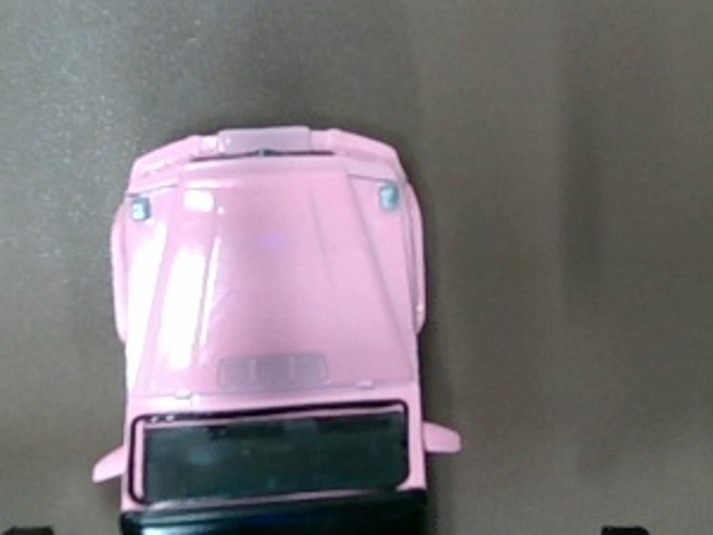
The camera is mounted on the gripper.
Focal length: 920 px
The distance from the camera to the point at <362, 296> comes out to 144 millimeters.
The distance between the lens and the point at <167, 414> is 137 millimeters.
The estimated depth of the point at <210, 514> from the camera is 134 millimeters.
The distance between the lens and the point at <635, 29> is 167 millimeters.
